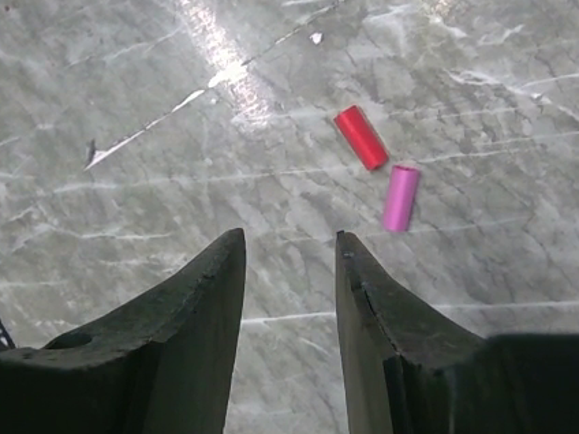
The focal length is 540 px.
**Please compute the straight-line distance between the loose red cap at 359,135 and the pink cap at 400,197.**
About 3.5 centimetres

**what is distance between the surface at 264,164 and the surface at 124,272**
About 10.5 centimetres

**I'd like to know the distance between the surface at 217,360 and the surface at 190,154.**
About 18.1 centimetres

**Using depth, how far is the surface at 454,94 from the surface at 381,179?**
About 5.2 centimetres

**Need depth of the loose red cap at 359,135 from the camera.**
About 25.0 centimetres

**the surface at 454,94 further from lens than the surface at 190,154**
No

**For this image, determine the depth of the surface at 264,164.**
About 27.4 centimetres

